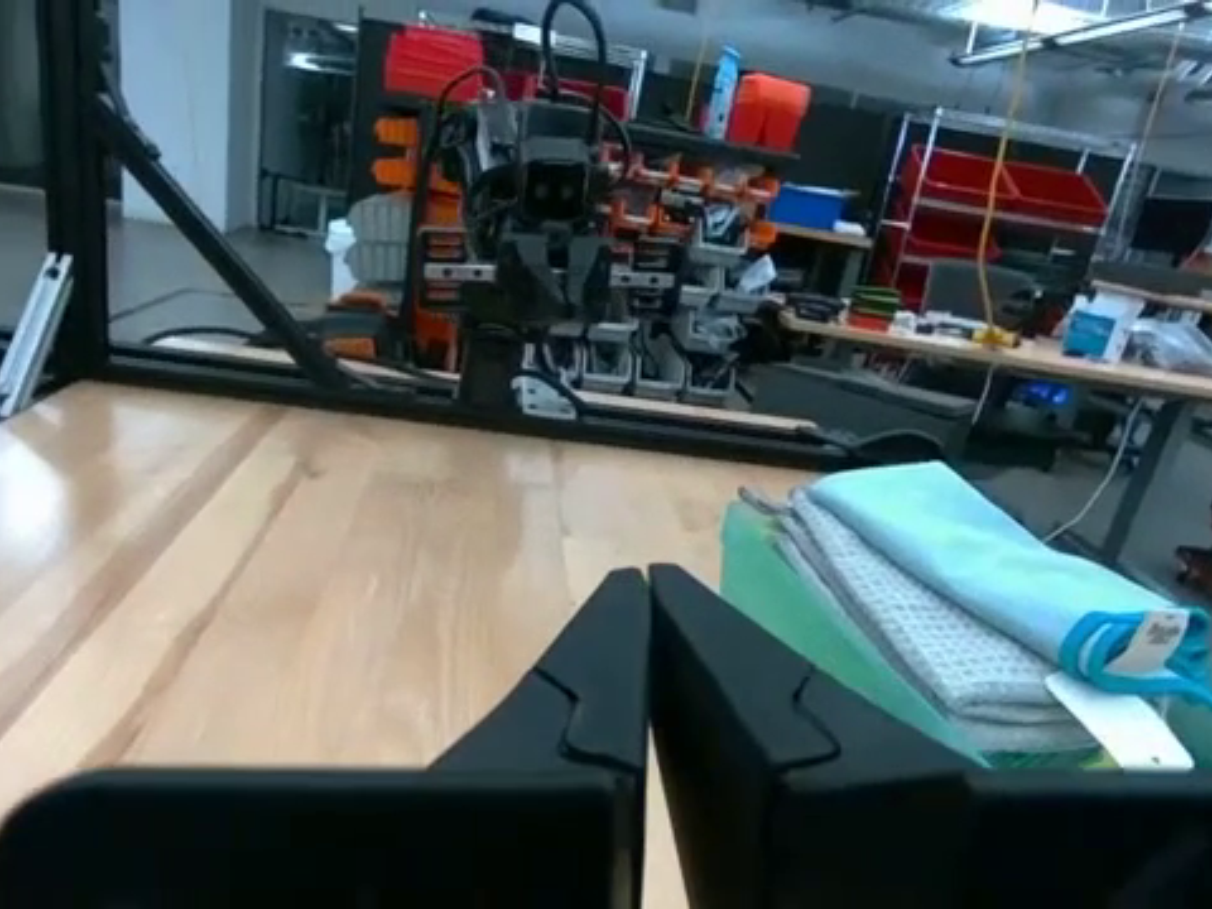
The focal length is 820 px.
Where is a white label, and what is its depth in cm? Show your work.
Location: (1160, 629)
Opposite edges: (1130, 673), (1179, 609)
Size in the image = sqrt((1179 - 1130)^2 + (673 - 609)^2) = 81 px
Actual size ≈ 3.1 cm
Distance from the camera = focal length * actual size / size in the image = 820 * 3.1 / 81 = 31.4 cm
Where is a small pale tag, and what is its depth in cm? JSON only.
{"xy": [1122, 720], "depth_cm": 31.3}
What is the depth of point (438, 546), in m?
0.522
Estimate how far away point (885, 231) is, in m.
4.445
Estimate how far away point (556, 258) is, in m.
0.559
